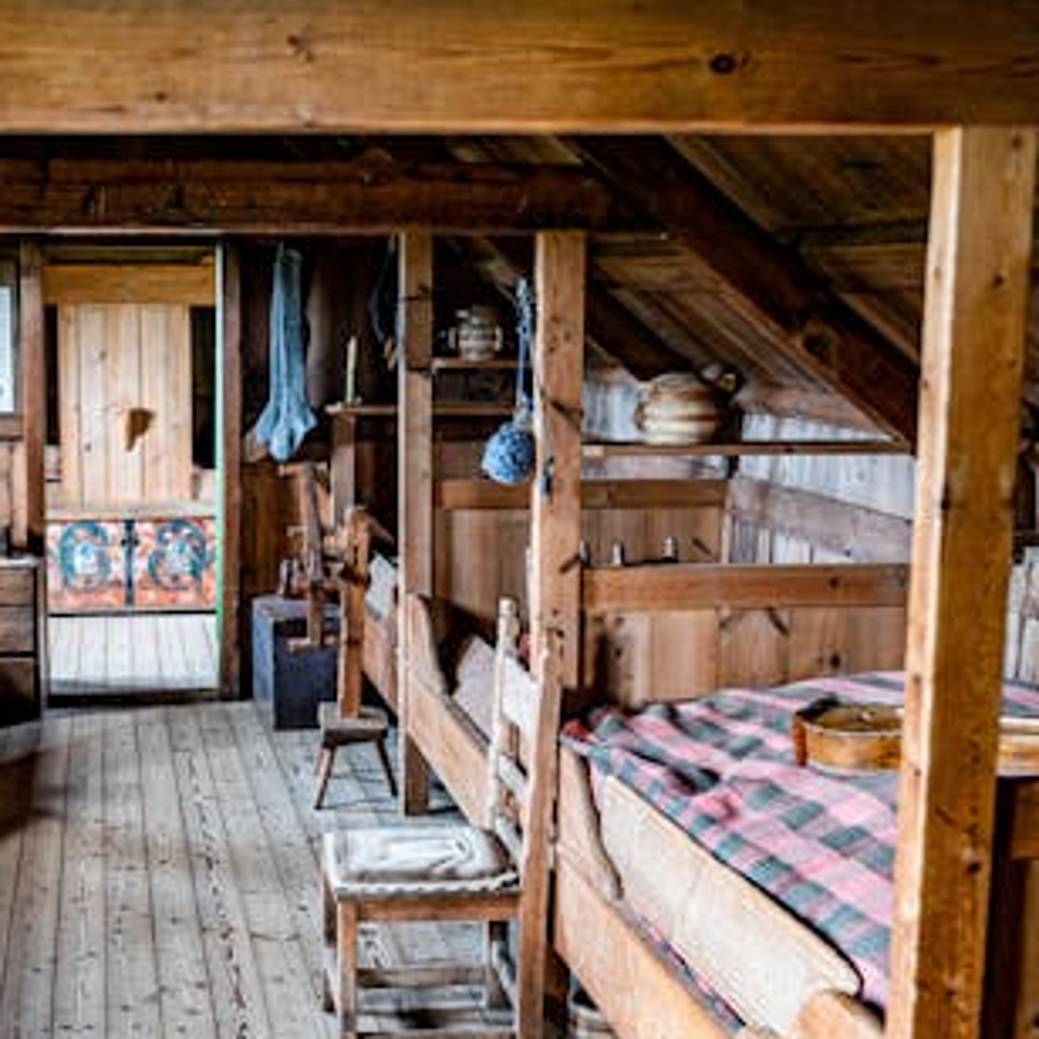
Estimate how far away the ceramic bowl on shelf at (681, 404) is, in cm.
464.5
